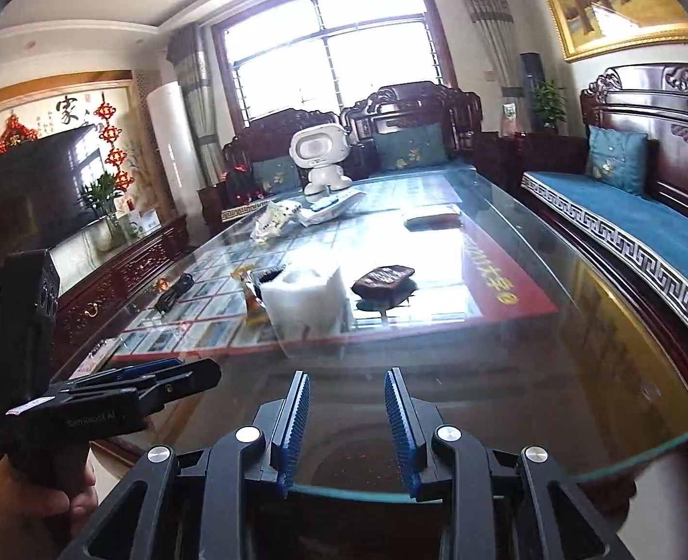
Operator: Find a dark brown packet. Give the pixel, then the depth in feet. Don't guess: give "skip" if it isn't shown.
Robot: [383, 280], 1.3ft
Operator: What's the z-distance of the orange snack wrapper from the camera? I need it in feet. Don't guess: give "skip" if it isn't shown.
Robot: Looks like 1.3ft.
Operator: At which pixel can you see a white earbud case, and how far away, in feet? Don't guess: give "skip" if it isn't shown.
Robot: skip
